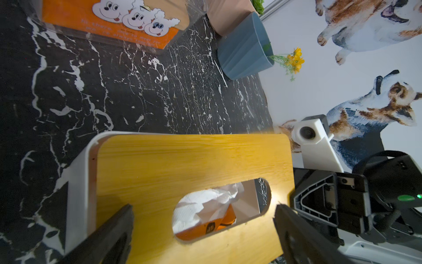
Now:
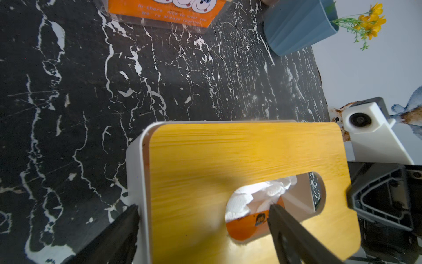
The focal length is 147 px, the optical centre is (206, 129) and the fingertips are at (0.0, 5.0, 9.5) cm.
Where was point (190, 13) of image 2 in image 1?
[143, 34]
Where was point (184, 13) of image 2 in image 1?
[137, 34]
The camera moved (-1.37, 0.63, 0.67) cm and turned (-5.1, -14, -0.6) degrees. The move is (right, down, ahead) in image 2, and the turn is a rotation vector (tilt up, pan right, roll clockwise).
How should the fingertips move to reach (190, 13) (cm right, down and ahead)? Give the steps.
In image 1: (143, 34)
Lens distortion: small
Without the rotation = (143, 34) rotated by (5.1, 14, 0.6) degrees = (181, 22)
Disparity in x = 181 - 190 = -9 px, too small to triangulate
Depth by eye ≈ 19.8 cm
Right of the camera ≈ -2.1 cm
Down from the camera ≈ -14.6 cm
Offset = (right, down, depth) - fingertips = (-2.1, -14.6, 19.8) - (0.0, 5.0, 9.5) = (-2.1, -19.6, 10.3) cm
Is that point where the fingertips would close? no
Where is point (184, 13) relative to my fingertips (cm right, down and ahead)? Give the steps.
In image 1: (137, 34)
Lens distortion: small
Without the rotation = (137, 34) rotated by (5.1, 14, 0.6) degrees = (175, 22)
Disparity in x = 175 - 184 = -9 px, too small to triangulate
Depth by eye ≈ 19.7 cm
Right of the camera ≈ -2.9 cm
Down from the camera ≈ -14.4 cm
Offset = (right, down, depth) - fingertips = (-2.9, -14.4, 19.7) - (0.0, 5.0, 9.5) = (-2.9, -19.4, 10.2) cm
Is that point where the fingertips would close? no
